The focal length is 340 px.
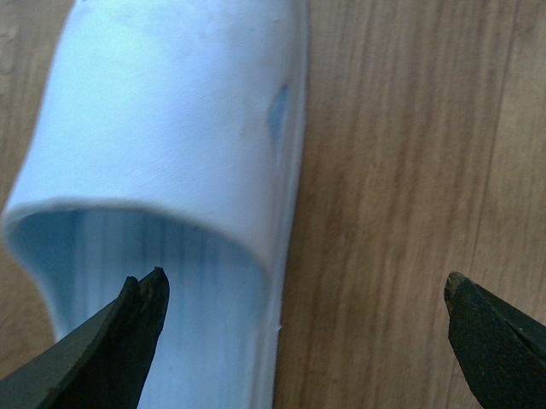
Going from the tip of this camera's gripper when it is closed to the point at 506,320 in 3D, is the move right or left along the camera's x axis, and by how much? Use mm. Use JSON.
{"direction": "right", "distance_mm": 44}

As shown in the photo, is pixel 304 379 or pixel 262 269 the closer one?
pixel 262 269

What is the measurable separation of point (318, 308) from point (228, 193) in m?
0.074

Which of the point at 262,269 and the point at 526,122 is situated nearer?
the point at 262,269

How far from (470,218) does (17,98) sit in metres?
0.202

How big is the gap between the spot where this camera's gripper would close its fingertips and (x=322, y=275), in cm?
3.7

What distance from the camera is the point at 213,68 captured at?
9.0 cm

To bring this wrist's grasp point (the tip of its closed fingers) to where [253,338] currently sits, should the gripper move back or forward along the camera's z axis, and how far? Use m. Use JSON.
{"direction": "forward", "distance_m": 0.025}

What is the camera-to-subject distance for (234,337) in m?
0.131

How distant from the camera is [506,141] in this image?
5.03 inches

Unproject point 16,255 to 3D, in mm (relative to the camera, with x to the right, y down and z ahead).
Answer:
(-77, 14, 102)

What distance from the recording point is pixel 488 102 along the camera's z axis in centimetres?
12.8

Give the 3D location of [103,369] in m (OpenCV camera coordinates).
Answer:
(-0.034, 0.032, 0.068)

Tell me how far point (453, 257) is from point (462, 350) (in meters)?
0.050

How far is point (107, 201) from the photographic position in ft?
0.247

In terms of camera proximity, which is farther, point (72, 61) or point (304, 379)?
point (304, 379)

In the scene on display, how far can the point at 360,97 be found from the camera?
5.27 inches

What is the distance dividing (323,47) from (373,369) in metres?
0.129

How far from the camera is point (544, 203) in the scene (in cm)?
12.6

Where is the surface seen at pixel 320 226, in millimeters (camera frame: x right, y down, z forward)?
(19, 7, 136)

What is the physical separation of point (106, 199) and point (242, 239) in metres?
0.033

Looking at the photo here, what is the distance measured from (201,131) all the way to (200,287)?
7.2 centimetres

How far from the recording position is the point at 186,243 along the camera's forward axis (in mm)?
135

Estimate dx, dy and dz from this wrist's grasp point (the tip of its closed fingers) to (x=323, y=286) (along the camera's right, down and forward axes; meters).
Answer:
(0.012, 0.010, 0.034)

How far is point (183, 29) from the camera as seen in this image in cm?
9.1
